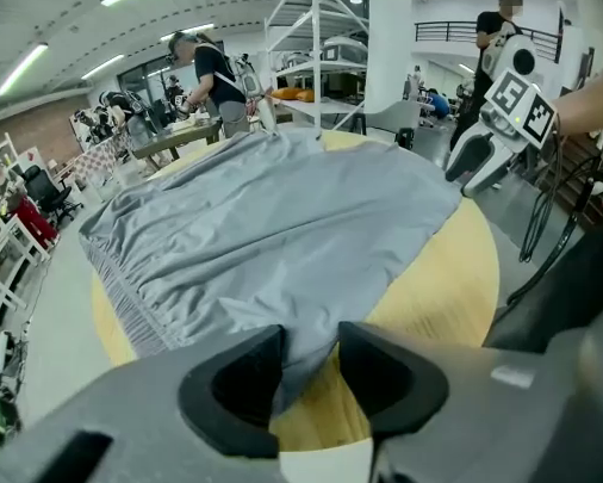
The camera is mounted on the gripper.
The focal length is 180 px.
### Give the range difference of pixel (179, 166) relative to pixel (231, 274). In metres, please.
0.19 meters

### Need depth of pixel (472, 220) from the camera. In metres, please.
0.18 meters

### Which sits further from the lens, pixel (174, 268) or pixel (328, 391)?
pixel (174, 268)

### What's the camera's distance to pixel (395, 96)? In metres, please.
1.14 meters

### What's the depth of pixel (166, 322) in this frame? In metres, please.
0.11 meters

### I need the actual distance from pixel (179, 166) to pixel (472, 220), not the on-screen one. In metres, please.
0.53 meters

